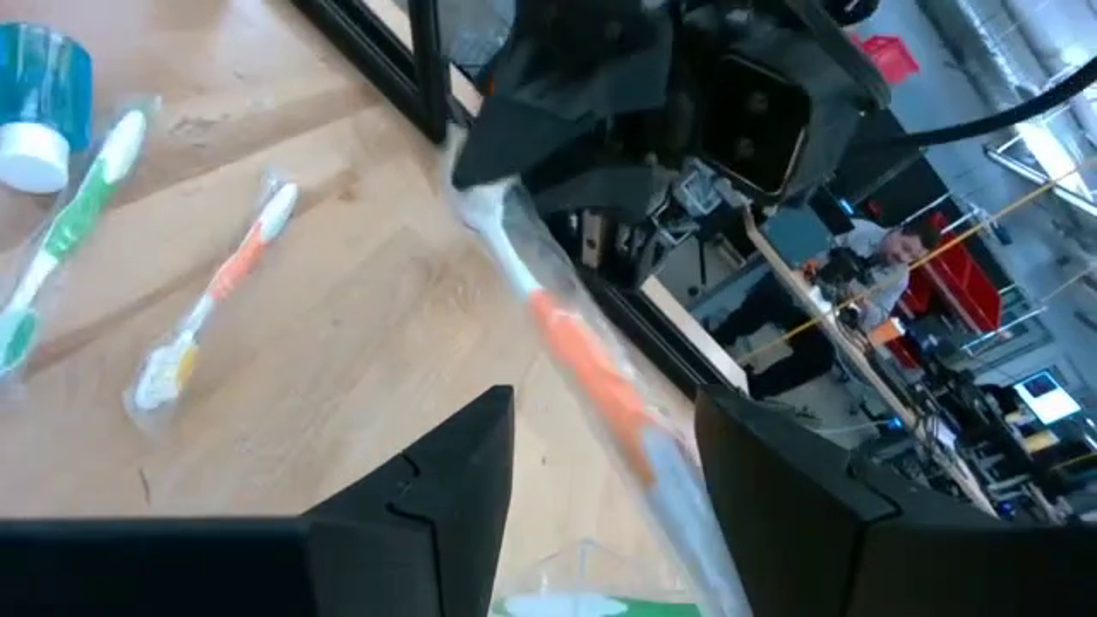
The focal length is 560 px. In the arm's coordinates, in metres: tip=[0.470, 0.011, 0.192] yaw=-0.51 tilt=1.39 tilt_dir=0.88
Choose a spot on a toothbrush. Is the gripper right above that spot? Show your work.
Toothbrush: pixel (168, 365)
Where the gripper would land: below the image
Gap right in the image ≈ -0.072 m
Gap up in the image ≈ 0.094 m
Image right, in the arm's axes = (cos(yaw), sin(yaw)) = (cos(-0.51), sin(-0.51)) = (0.873, -0.488)
Image up, in the arm's axes = (-sin(yaw), cos(yaw)) = (0.488, 0.873)
Move = gap right × image right + gap up × image up = -0.072 × (0.873, -0.488) + 0.094 × (0.488, 0.873) = (-0.017, 0.117) m
Target = tip + move = (0.470, 0.011) + (-0.017, 0.117) = (0.453, 0.128) m
Length of the move = √((-0.017)² + 0.117²) = 0.118 m
Lined up (within 0.02 m)? 0.118 ≥ 0.02, so no
